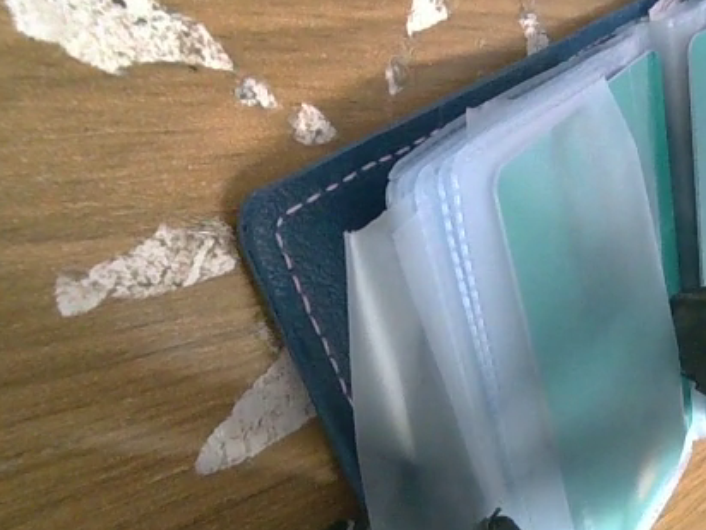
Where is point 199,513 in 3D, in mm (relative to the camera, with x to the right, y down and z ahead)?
(-18, 30, 80)

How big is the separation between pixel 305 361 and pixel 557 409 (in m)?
0.042

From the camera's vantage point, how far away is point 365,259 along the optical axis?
0.274 feet

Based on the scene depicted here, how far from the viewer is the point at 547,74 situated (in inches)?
4.09

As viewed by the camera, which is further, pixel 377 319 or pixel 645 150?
pixel 645 150

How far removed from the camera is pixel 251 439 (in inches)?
3.28

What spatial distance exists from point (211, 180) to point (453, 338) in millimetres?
35

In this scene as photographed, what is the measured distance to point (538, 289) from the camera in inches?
3.70

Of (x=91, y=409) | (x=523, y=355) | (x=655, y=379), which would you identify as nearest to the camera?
(x=91, y=409)

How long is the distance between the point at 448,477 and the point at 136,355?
0.044 meters

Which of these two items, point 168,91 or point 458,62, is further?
point 458,62

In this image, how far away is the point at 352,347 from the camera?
0.086 meters

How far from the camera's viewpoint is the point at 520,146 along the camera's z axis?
0.088 meters

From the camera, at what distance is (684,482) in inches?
6.45

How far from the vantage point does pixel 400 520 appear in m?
0.090

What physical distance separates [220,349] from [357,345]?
1.7 cm

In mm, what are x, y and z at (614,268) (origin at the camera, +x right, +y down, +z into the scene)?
(42, 0, 106)

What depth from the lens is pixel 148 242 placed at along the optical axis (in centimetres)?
7.3

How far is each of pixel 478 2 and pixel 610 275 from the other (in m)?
0.046

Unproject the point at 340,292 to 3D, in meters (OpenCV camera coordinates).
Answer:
(-0.001, 0.004, 0.085)

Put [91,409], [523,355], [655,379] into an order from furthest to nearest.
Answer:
[655,379] → [523,355] → [91,409]

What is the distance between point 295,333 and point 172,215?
0.066ft

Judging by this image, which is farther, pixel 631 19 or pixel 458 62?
pixel 631 19
